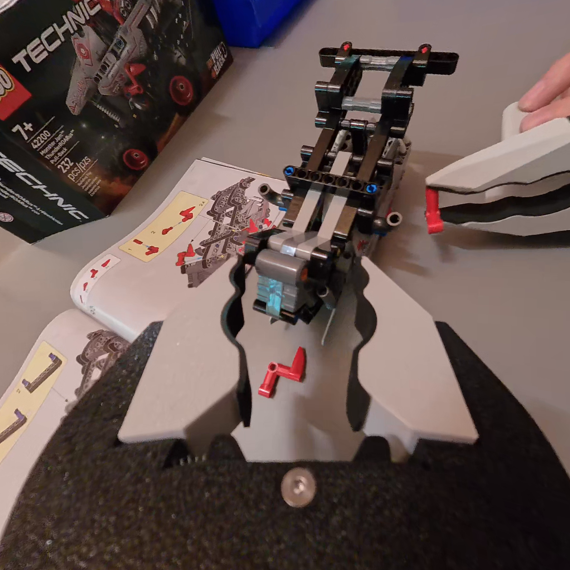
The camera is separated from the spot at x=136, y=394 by 3 in.
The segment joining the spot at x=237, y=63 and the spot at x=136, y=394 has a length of 17 in.
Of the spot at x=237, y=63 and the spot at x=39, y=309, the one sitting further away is the spot at x=237, y=63.
